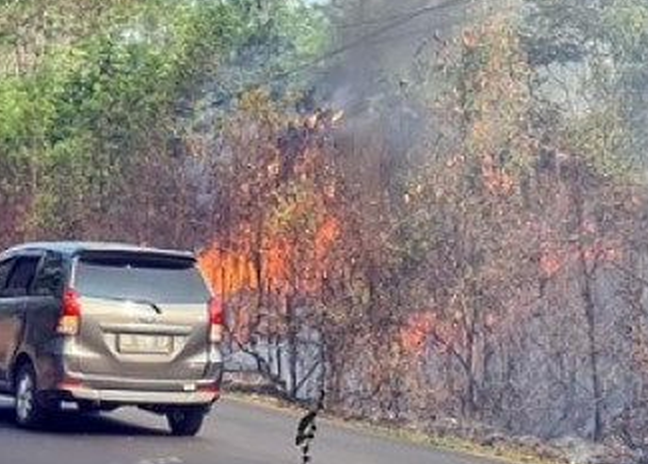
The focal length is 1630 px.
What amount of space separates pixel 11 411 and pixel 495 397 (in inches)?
317

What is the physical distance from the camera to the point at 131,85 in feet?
100

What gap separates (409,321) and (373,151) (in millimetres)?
3039

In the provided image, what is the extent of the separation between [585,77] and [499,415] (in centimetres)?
756

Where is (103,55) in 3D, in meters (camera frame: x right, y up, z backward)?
(-4.43, 3.54, -32.31)

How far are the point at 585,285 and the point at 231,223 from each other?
21.0ft

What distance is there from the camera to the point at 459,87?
83.0ft

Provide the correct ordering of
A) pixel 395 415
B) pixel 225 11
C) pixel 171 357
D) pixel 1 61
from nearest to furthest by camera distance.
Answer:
1. pixel 171 357
2. pixel 395 415
3. pixel 225 11
4. pixel 1 61

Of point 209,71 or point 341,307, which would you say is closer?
point 341,307

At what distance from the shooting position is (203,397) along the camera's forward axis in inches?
596

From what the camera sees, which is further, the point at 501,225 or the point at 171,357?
the point at 501,225

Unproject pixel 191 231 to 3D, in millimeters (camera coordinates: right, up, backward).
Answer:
(-2232, 16, -27253)

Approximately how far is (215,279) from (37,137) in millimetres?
8853

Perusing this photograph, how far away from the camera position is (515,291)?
2229cm

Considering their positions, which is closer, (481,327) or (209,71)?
(481,327)

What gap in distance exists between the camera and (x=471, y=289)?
22.5 meters

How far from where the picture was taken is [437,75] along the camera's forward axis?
26.2m

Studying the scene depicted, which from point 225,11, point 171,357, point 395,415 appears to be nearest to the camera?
point 171,357

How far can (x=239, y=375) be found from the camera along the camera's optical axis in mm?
24555

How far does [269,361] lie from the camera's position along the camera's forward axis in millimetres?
23986

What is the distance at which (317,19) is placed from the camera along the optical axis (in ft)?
169

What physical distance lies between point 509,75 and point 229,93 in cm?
588

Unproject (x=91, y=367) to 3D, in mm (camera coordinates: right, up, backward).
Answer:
(-2099, -1216, -14642)
